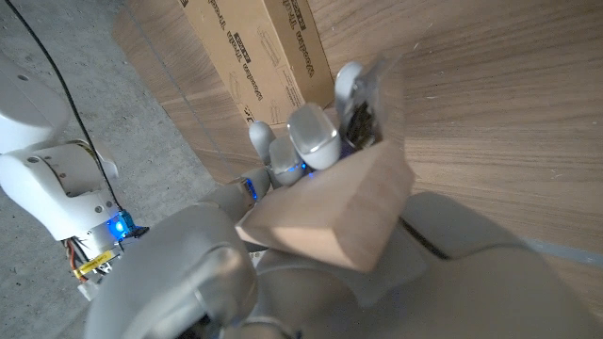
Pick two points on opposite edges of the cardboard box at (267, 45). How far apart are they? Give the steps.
Actual span ≈ 14.9 cm
Edges: (216, 67), (314, 26)
Span in pixels = √((314 - 216)² + (67 - 26)²) = 106 px
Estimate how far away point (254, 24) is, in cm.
22.8
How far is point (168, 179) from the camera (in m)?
0.798
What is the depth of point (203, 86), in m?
0.504
